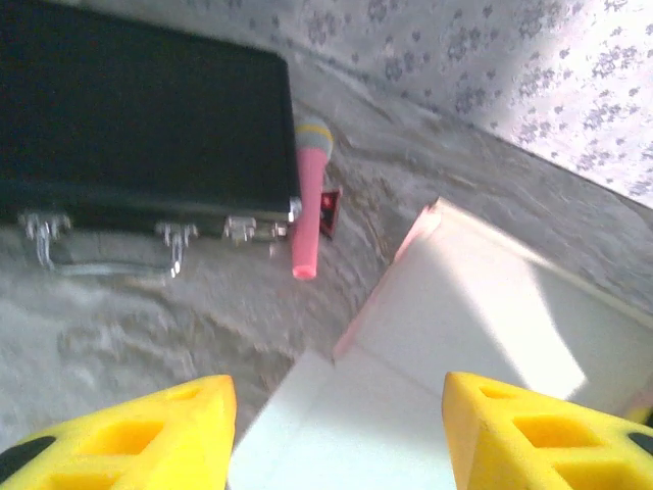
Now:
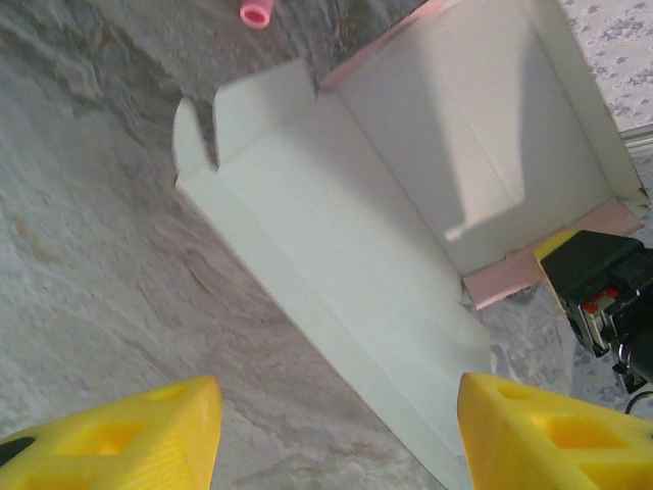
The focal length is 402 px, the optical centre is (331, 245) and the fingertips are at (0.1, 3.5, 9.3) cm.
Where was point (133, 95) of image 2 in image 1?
[219, 365]
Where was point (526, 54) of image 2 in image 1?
[535, 275]
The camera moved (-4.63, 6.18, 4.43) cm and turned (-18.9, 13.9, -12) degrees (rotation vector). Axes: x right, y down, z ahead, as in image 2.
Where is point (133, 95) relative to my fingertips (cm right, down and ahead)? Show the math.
In image 1: (219, 365)
Lens distortion: small
Corrected for the turn = (219, 365) rotated by (18.9, -13.9, 12) degrees = (99, 196)
Disparity in y = 196 - 95 = 101 px
Pixels from centre = 196 - 245 = -49 px
Depth = (focal length * move down - pixels from centre * move ahead) / disparity = (402 * 6.18 - (-49) * 4.43) / 101 = (2484.36 - (-217.07)) / 101 = 2701.43 / 101 = 26.7 cm
Right of the camera ≈ -13.3 cm
Down from the camera ≈ -10.1 cm
From the fingertips = (right, down, depth) - fingertips = (-13.3, -10.1, 26.7) - (0.1, 3.5, 9.3) = (-13.4, -13.6, 17.4) cm
Between the fingers? no
